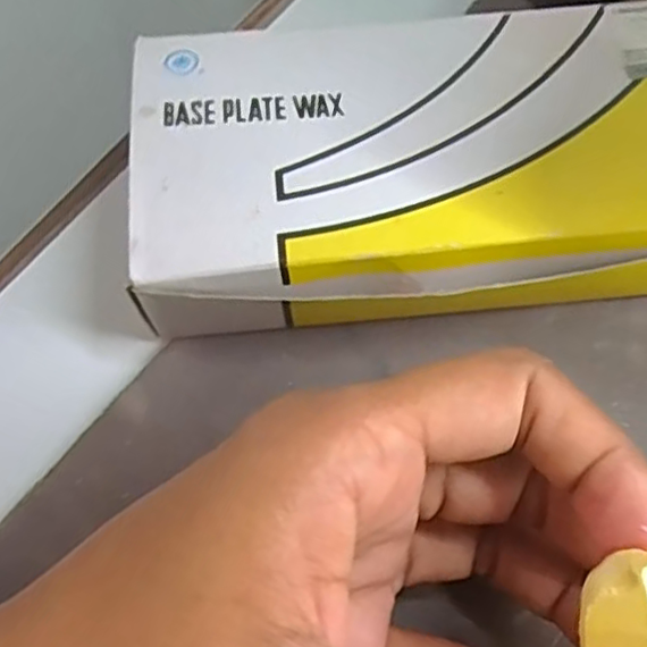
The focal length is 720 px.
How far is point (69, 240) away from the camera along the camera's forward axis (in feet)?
0.70

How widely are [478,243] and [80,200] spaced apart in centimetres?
12.0

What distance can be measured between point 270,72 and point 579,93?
8.1 centimetres

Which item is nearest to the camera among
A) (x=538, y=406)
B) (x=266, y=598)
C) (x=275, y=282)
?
(x=266, y=598)

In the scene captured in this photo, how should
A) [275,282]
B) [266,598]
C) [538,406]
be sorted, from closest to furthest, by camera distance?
[266,598]
[538,406]
[275,282]

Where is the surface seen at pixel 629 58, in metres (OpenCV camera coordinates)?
(0.082, -0.071, 0.190)

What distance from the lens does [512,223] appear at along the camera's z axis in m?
0.17

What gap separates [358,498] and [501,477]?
3.8cm

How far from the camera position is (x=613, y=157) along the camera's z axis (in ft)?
0.58

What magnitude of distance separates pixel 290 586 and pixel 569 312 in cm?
12.1

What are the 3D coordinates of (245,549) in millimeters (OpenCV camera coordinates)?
(-11, 34, 106)

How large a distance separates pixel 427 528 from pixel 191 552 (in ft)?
0.21

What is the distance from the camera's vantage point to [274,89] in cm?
19.0

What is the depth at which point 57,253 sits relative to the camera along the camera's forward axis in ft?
0.70

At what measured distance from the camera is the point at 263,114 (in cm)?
18.6

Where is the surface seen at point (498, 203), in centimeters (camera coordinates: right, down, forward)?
(4.2, -2.9, 17.0)

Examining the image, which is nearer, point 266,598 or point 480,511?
point 266,598

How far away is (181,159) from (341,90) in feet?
0.15

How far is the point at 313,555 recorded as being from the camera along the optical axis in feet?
0.36

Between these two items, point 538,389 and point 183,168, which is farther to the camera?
point 183,168

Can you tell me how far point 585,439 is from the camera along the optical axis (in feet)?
0.41

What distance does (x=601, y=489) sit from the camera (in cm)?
12.0

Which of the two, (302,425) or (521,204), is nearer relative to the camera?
(302,425)
